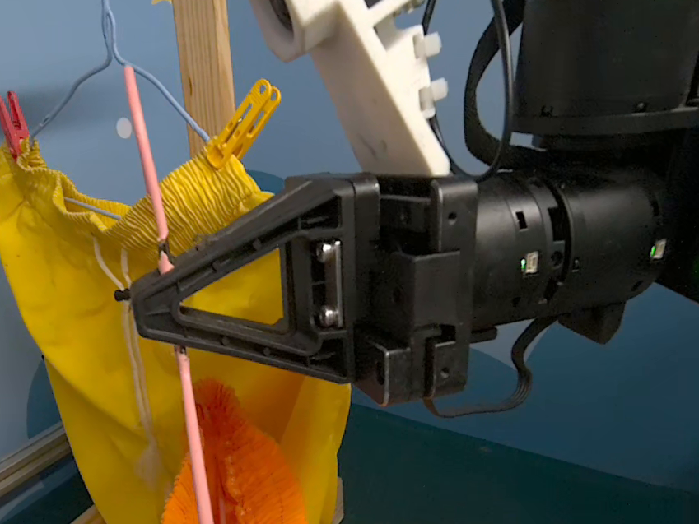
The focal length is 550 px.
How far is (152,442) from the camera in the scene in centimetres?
44.8

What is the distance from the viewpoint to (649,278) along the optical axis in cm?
23.9

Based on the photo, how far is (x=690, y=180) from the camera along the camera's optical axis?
239mm

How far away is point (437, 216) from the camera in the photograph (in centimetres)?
17.8

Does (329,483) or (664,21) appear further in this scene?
(329,483)

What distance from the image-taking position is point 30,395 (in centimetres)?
62.4

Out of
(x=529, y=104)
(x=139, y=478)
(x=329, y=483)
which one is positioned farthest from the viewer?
(x=139, y=478)

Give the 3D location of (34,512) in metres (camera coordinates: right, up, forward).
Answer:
(-0.377, -0.277, 0.572)

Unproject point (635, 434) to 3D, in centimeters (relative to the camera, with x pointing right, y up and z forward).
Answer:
(33.6, -20.1, 71.5)

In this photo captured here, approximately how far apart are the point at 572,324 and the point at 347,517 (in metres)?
0.450

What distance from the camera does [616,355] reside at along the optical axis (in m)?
0.705

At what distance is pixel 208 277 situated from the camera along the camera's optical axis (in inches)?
7.47

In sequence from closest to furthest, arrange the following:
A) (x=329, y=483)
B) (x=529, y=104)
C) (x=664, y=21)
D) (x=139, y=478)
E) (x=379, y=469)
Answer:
(x=664, y=21)
(x=529, y=104)
(x=329, y=483)
(x=139, y=478)
(x=379, y=469)

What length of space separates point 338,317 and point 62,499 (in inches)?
22.80

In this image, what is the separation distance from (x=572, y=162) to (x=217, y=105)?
0.337 m

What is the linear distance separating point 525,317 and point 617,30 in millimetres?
93

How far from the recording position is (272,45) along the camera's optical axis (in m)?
0.205

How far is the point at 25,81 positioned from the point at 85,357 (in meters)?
0.316

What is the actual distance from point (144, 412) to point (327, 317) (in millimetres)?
308

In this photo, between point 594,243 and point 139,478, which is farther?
point 139,478

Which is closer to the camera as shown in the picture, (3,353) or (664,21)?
(664,21)

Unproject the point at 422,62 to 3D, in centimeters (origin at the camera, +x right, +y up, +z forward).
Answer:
(2.2, 6.1, 21.2)

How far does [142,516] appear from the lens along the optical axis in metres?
0.486
